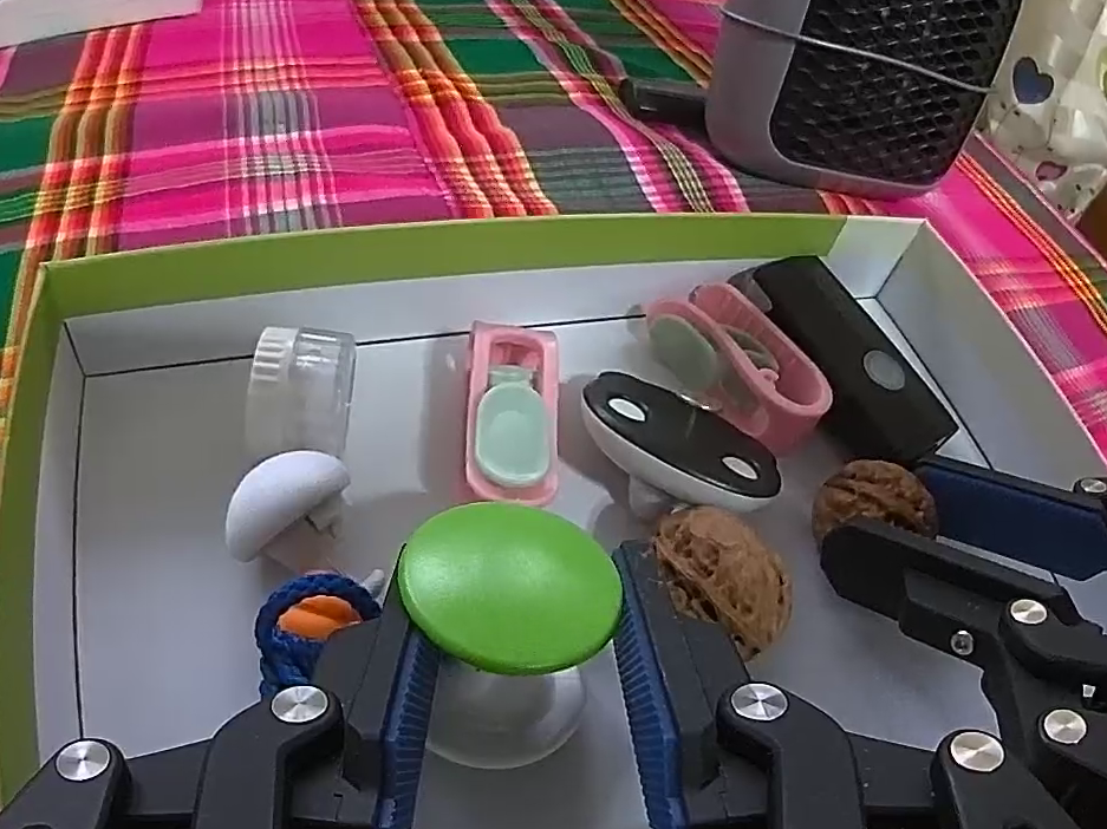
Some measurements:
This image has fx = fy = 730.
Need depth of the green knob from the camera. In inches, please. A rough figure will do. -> 4
